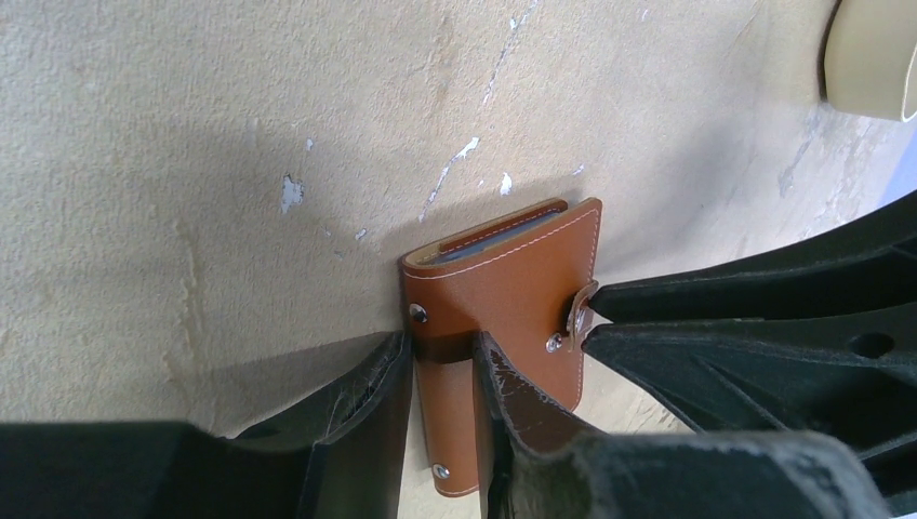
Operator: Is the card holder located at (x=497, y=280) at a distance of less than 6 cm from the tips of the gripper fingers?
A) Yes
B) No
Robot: A
